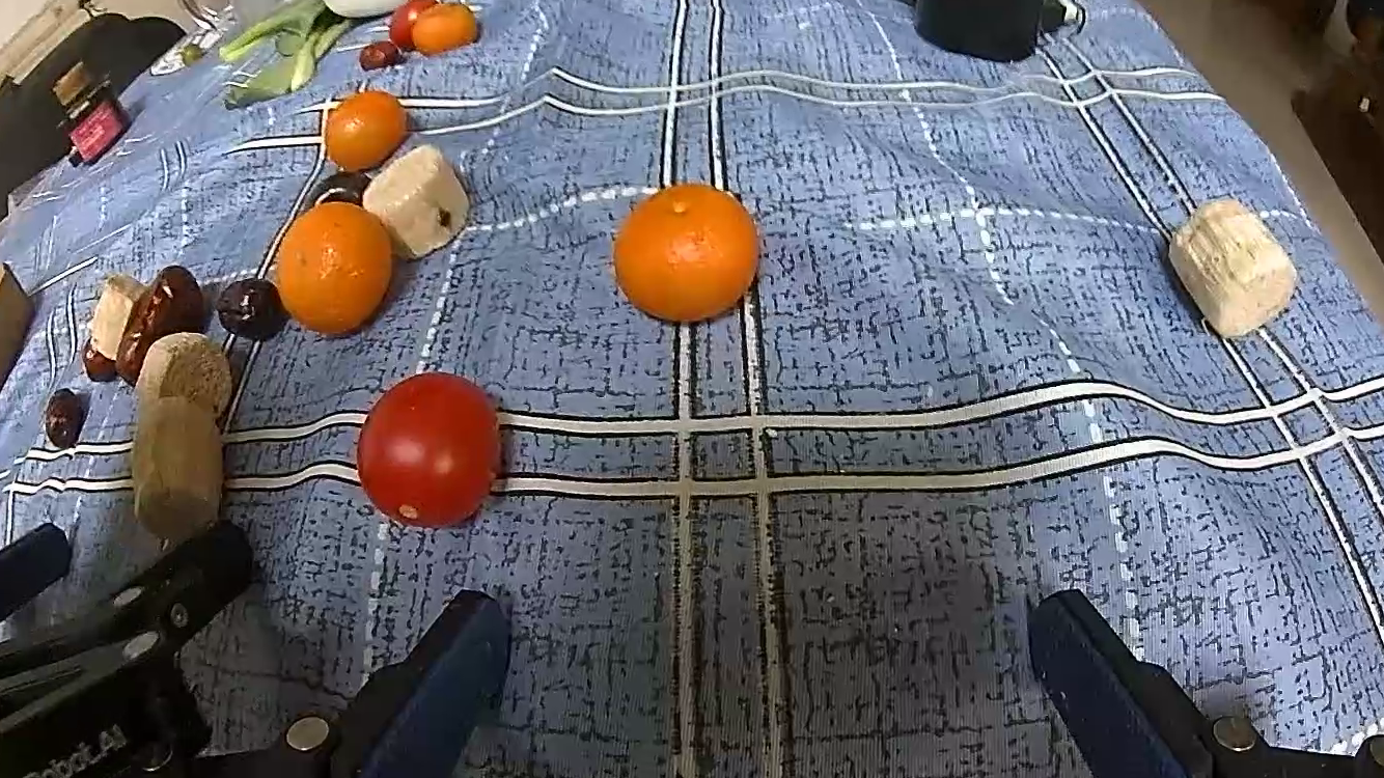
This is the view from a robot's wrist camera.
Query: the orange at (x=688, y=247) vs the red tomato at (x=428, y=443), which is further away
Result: the orange
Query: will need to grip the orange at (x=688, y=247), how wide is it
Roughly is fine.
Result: around 0.03 metres
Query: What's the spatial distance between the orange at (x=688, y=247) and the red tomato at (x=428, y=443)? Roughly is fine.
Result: around 0.07 metres
